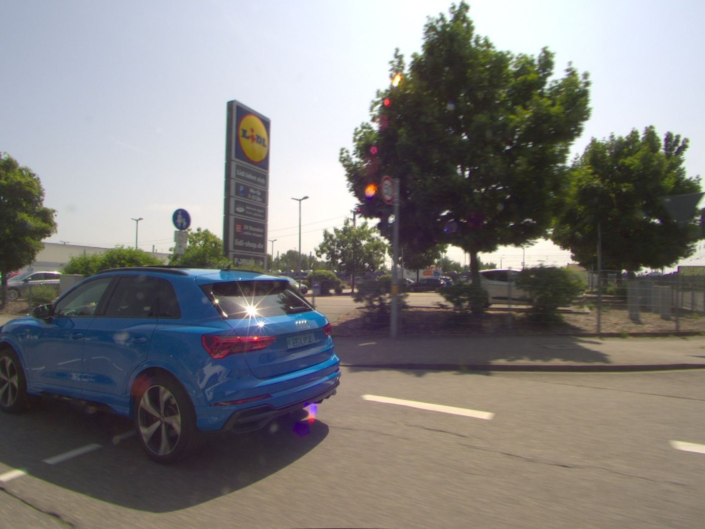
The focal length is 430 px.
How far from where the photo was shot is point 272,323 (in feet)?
10.7

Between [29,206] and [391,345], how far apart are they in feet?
59.0

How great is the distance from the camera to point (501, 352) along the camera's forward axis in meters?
8.18

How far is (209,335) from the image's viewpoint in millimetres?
3262

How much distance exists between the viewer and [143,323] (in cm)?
372

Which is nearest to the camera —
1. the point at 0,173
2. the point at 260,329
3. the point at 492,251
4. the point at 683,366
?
the point at 260,329

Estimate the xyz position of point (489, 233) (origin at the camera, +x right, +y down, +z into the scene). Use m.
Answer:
(3.48, -0.75, 11.17)

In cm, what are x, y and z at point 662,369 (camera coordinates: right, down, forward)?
(499, 163, 711)

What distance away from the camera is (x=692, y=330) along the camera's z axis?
11.7 meters

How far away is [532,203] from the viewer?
10.7 meters

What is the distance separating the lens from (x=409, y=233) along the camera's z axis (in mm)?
13363

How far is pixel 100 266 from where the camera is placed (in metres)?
13.7

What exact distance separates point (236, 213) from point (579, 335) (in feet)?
37.4

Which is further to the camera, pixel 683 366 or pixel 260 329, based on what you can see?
pixel 683 366

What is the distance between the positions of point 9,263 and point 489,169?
19742mm

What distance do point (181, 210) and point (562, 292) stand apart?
10324 mm

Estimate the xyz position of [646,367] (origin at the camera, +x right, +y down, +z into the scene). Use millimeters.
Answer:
(4720, 1594, 7090)

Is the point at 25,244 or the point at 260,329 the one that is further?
the point at 25,244

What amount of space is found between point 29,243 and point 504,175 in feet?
61.8

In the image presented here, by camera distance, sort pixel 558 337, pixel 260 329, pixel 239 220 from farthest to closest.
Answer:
pixel 239 220, pixel 558 337, pixel 260 329

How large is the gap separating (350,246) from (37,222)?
22186 millimetres

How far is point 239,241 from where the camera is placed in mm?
15782
